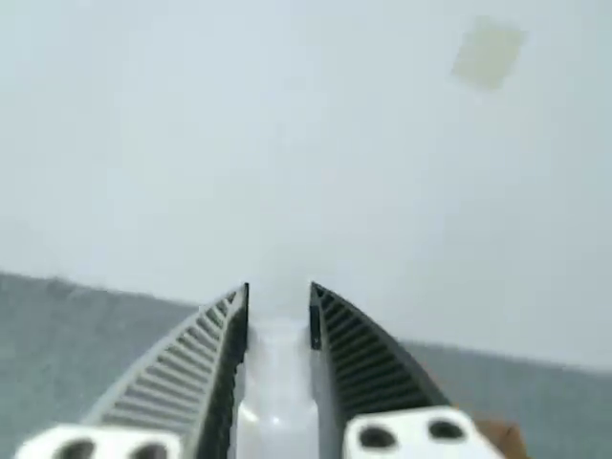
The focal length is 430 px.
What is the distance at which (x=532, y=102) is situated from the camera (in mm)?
451

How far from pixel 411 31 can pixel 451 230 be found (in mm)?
232

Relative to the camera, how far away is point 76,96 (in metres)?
0.44

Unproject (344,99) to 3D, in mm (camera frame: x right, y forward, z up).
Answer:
(41, 447, 138)

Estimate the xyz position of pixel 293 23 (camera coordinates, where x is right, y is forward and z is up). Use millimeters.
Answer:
(-11, 409, 198)

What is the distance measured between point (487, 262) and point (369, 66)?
0.29m

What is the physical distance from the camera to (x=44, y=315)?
47.3 centimetres

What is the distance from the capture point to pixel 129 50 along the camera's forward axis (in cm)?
41.8

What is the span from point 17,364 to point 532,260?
1.920ft

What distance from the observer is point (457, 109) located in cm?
45.4

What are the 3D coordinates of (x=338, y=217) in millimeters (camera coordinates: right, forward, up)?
(41, 513, 18)

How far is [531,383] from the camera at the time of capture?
553 mm

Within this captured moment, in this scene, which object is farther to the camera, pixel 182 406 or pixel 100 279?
pixel 100 279

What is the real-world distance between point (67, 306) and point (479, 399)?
19.00 inches

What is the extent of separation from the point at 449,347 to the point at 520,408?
10.5cm

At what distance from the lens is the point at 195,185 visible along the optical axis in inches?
19.32

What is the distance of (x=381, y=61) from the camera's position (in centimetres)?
42.9

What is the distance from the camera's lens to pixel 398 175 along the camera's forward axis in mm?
489

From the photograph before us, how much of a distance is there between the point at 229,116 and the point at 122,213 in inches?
6.94
